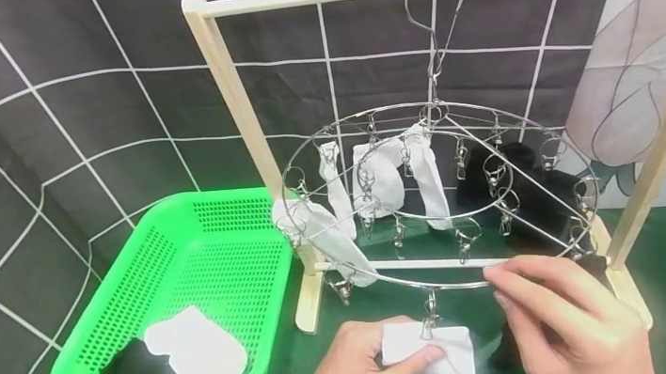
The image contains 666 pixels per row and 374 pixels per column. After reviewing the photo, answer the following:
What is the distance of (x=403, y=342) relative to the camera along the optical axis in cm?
37.6

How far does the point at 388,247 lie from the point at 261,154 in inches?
12.26

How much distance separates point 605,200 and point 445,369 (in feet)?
1.409

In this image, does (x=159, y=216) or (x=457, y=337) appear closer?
(x=457, y=337)

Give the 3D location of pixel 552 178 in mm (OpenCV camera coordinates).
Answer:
(267, -12, 525)

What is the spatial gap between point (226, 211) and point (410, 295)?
0.352 meters

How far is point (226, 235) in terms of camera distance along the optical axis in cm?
77.6

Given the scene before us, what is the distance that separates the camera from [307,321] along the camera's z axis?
0.603 meters

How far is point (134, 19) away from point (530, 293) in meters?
0.518

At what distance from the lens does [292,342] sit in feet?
1.916

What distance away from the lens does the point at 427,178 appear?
62.4 cm

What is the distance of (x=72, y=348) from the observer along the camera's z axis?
21.38 inches

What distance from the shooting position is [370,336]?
377mm

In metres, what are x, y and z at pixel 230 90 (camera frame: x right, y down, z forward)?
(-0.097, -0.103, 0.427)

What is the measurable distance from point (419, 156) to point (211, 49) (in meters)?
0.321

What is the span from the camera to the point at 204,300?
0.704 metres

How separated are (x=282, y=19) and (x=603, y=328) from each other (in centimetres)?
45.0

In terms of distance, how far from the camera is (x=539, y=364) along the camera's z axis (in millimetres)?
299

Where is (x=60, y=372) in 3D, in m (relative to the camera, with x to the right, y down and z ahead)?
(-0.310, 0.235, 0.515)
